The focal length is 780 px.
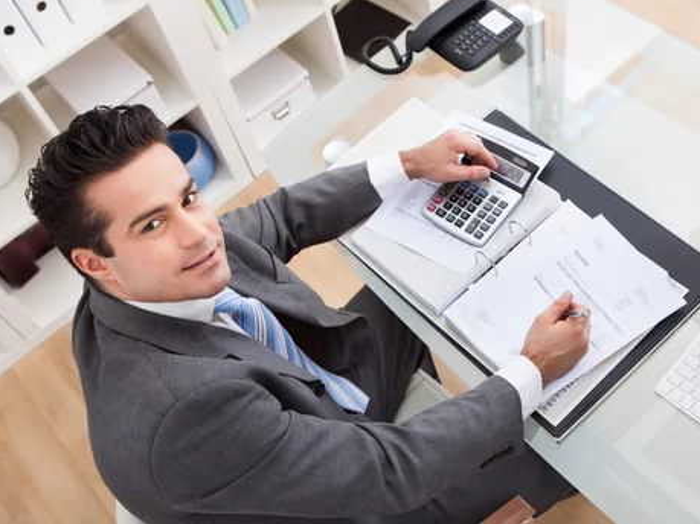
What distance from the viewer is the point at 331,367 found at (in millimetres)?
1458

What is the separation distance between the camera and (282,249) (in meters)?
1.50

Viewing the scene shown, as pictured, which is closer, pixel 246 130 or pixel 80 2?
pixel 80 2

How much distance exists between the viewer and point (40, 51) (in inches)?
76.1

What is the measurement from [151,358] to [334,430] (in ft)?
0.90

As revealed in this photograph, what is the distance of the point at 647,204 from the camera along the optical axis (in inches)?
52.6

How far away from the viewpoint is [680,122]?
144 cm

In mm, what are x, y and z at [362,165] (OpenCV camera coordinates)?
(23, -180, 1447)

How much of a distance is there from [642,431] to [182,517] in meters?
0.67

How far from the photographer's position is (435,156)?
139 centimetres

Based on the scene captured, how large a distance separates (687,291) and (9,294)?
1869 millimetres

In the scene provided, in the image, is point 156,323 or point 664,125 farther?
point 664,125

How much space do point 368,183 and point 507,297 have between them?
35 centimetres

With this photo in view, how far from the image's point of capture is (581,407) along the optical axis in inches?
44.8

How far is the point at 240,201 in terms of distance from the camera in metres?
2.51

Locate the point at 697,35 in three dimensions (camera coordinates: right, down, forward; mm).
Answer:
(1107, -721, 2446)

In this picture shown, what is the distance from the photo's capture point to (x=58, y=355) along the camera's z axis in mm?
2355

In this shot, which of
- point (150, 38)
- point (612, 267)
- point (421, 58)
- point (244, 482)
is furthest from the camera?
point (150, 38)

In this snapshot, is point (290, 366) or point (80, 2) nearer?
point (290, 366)

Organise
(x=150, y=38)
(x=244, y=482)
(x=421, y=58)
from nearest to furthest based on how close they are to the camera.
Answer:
(x=244, y=482) → (x=421, y=58) → (x=150, y=38)

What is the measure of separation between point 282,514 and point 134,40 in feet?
5.51

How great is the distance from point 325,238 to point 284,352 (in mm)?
264

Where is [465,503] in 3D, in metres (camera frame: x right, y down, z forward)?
(0.20, 0.41, 1.32)
